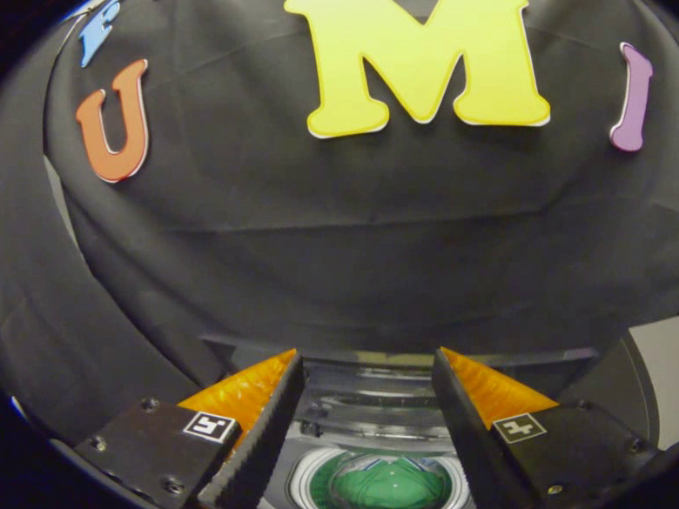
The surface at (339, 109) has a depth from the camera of 36 centimeters.
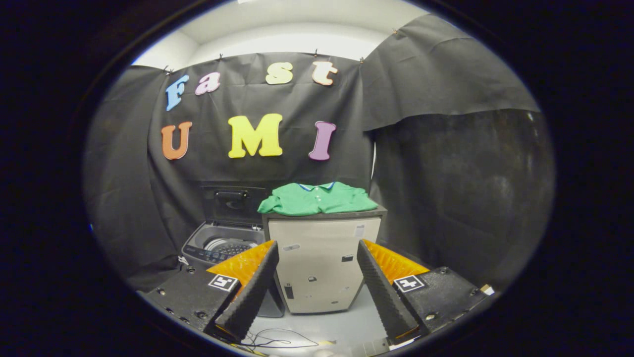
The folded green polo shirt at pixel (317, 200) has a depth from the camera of 53 centimeters.
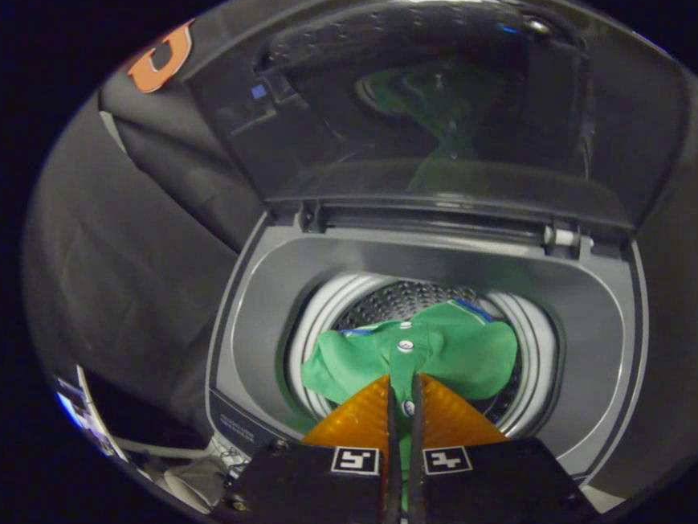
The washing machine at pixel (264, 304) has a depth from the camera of 27 centimeters.
